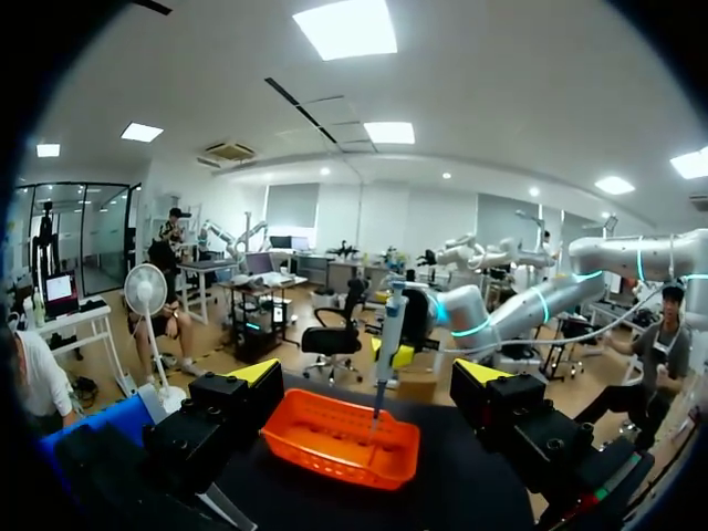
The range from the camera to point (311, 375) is 74 in.
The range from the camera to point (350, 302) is 74 in.
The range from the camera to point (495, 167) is 117 in.
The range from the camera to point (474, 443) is 16 in.
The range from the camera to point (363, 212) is 200 in.
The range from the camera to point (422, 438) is 17 in.
